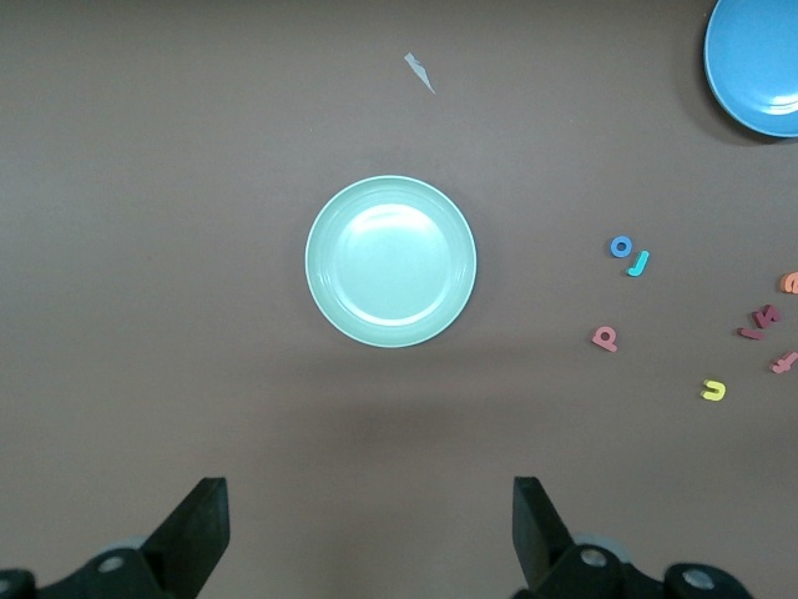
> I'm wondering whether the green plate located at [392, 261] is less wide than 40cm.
Yes.
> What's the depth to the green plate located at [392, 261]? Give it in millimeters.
576mm.
